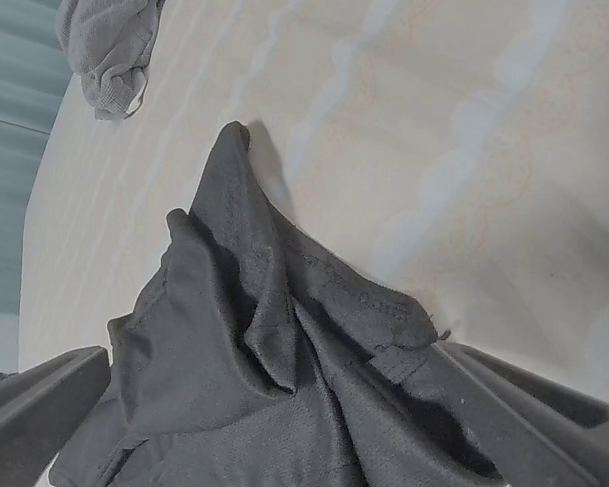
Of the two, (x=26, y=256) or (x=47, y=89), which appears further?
(x=47, y=89)

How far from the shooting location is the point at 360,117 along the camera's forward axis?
15.1 centimetres

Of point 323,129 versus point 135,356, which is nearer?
point 323,129

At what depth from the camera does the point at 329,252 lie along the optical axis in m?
0.16

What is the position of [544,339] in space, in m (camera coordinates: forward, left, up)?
(0.097, -0.073, -0.031)

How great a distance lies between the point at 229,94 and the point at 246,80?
20 millimetres

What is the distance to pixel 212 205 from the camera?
0.20 metres

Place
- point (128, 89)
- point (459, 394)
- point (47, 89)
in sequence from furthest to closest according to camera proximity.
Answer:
point (47, 89), point (128, 89), point (459, 394)

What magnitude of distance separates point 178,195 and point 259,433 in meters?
0.18

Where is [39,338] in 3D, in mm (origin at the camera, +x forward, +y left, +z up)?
(629, 564, -231)

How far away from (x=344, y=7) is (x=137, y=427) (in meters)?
0.30

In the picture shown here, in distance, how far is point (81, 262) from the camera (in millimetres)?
434

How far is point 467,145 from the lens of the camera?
0.387 feet

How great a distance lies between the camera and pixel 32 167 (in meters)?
1.42

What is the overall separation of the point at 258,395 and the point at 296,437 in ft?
0.08

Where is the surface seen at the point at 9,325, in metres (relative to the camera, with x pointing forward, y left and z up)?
(2.009, 2.105, -0.697)

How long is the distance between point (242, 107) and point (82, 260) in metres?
0.37

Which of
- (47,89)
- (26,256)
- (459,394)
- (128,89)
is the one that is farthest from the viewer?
(47,89)

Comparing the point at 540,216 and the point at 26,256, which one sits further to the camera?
the point at 26,256

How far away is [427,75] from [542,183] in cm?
6.3

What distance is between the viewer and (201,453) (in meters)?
0.18

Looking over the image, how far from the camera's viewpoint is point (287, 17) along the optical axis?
0.19 m

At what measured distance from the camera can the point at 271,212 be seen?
17.8 centimetres
